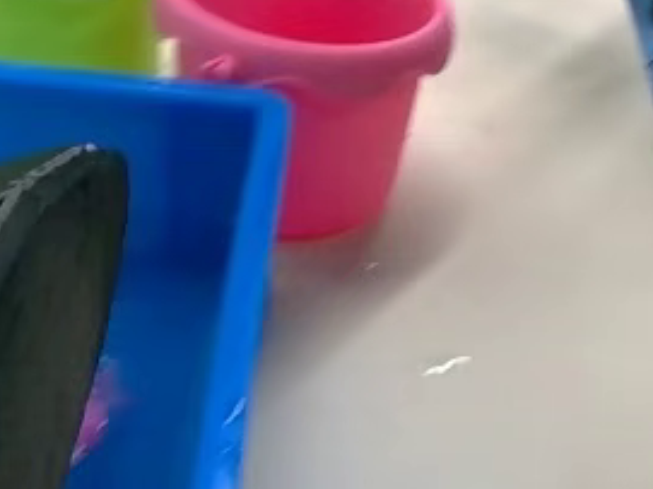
### Is pixel (273, 189) further back in the scene than pixel (526, 138)?
A: Yes
B: No
B: No

### If you stretched a string from pixel (273, 189) straight to pixel (630, 63), how long would it be?
A: 1126 millimeters
B: 306 millimeters
C: 472 millimeters
D: 729 millimeters
B: 306 millimeters

### Pixel (230, 309) is less than 100 millimeters from camera, true?
A: Yes
B: No
B: No

### Figure out whether pixel (68, 454) or pixel (630, 63) is nearer the camera.
A: pixel (630, 63)
B: pixel (68, 454)
B: pixel (68, 454)

### What's the z-distance of pixel (487, 227) from the camera?
A: 251 millimeters
B: 393 millimeters
B: 393 millimeters

### What depth does the camera see pixel (99, 263) at?
A: 429 millimeters
B: 95 millimeters
C: 202 millimeters
B: 95 millimeters

